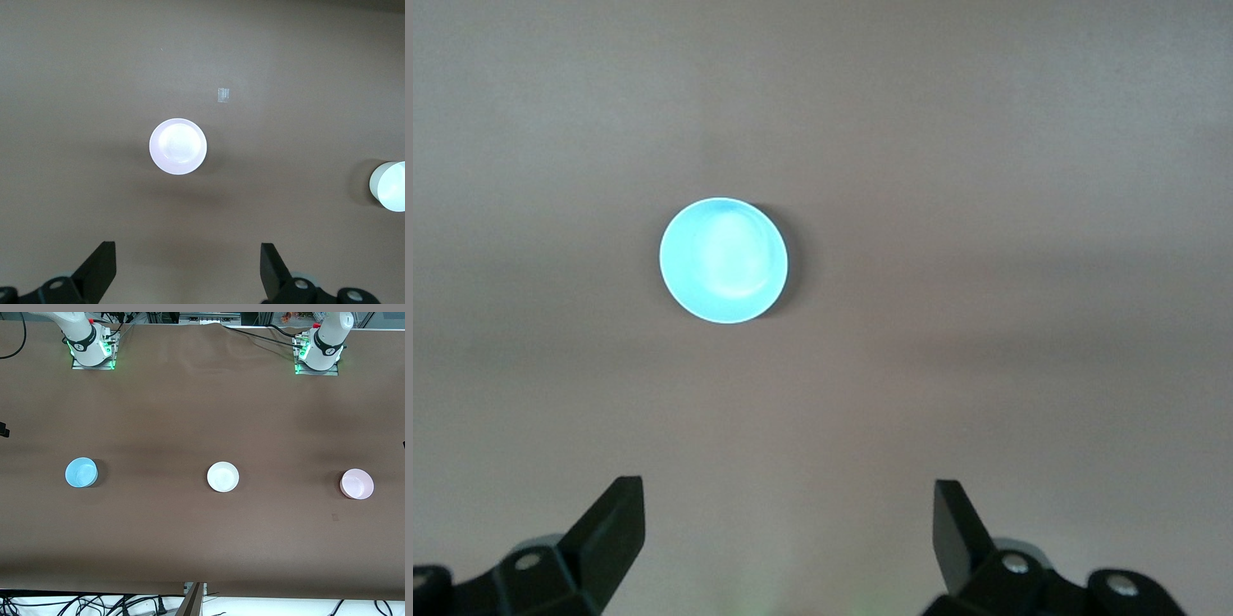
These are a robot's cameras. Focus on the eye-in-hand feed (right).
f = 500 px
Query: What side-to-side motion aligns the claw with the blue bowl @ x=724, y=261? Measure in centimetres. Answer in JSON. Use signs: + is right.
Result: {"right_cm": -9.0}
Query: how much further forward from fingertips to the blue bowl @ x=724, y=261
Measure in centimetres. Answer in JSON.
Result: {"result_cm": 35.8}
